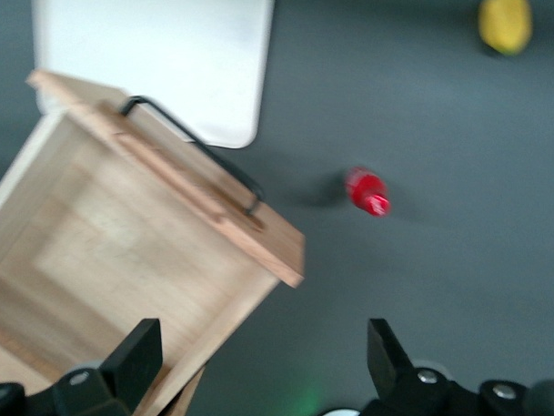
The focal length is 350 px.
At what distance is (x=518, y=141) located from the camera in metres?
0.57

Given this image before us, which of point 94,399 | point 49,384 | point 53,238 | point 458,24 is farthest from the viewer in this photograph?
point 458,24

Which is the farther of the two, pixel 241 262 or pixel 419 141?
pixel 419 141

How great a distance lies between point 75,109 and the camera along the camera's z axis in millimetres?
261

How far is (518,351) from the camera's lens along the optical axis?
2.177 feet

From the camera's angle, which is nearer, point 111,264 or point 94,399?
point 94,399

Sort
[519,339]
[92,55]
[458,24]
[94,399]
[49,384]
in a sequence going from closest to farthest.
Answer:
[94,399] < [49,384] < [458,24] < [92,55] < [519,339]

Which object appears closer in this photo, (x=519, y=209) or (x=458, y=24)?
(x=458, y=24)

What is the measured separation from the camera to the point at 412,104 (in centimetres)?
56.6

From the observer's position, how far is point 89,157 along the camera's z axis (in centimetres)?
35.1

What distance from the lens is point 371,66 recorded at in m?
0.56

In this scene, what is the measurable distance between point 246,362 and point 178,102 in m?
0.52

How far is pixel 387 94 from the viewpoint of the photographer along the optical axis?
1.852ft

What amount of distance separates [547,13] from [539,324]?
536 millimetres

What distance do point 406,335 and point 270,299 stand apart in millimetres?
271

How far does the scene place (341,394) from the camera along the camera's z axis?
71.9 centimetres

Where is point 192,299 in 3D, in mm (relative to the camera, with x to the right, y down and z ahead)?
(-92, 100, 382)

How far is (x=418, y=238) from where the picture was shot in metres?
0.62

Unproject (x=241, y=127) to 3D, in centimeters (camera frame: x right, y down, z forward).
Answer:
(-6.0, -13.6, 59.6)

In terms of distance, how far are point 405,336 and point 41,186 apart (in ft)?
2.10

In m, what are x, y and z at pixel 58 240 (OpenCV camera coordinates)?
(-0.234, 0.035, 0.377)

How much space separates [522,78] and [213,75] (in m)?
0.50

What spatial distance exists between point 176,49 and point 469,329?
28.78 inches
